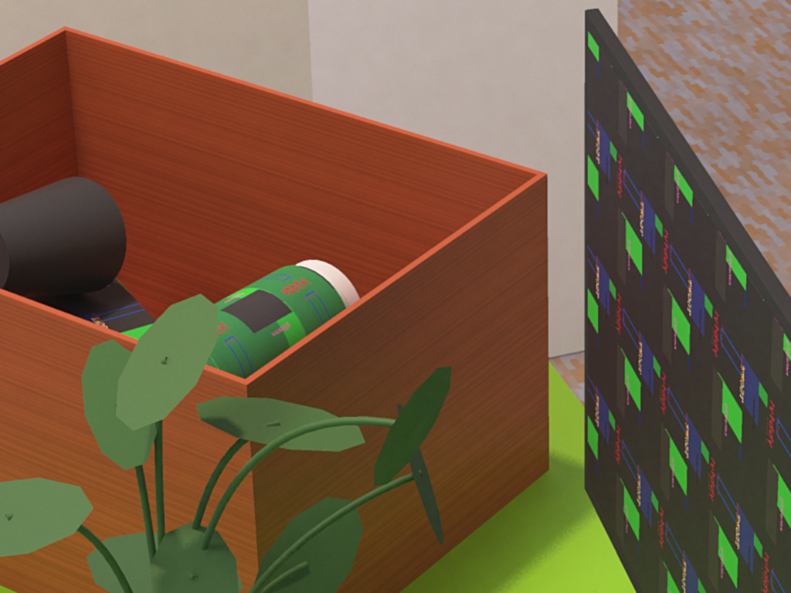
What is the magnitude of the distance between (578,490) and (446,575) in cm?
12.6

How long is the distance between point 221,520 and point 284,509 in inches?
1.46

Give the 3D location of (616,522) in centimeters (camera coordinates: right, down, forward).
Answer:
(12.6, 12.9, 177.8)

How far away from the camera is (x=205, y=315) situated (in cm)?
151.4

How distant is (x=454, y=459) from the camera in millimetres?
1940

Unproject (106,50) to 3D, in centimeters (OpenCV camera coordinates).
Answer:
(-19.7, -16.8, 212.3)

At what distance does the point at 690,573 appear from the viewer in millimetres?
1629

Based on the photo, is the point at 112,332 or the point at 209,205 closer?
the point at 112,332

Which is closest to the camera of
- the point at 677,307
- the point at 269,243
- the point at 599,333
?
the point at 677,307

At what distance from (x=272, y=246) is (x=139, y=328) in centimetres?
13.7

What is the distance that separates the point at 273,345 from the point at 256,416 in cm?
34.9

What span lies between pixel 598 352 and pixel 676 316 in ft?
0.597

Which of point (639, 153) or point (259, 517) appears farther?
point (259, 517)

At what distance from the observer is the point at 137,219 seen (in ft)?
7.149

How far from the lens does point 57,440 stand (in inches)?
72.93

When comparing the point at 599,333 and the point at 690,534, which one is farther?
the point at 599,333

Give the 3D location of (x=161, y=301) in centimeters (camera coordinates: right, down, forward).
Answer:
(-16.6, 0.4, 220.1)

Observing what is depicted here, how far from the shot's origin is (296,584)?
162.2 centimetres

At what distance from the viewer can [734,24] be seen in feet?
15.197

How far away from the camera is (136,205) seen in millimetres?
2173

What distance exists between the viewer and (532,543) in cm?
197.3

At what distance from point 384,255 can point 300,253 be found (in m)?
0.074

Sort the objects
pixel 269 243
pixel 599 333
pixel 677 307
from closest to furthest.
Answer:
pixel 677 307 → pixel 599 333 → pixel 269 243
